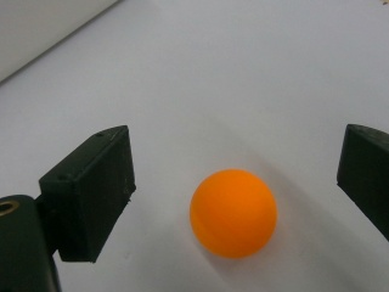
How much jaw opening does the orange ball at 233,213 require? (Unit: m) roughly 0.039 metres
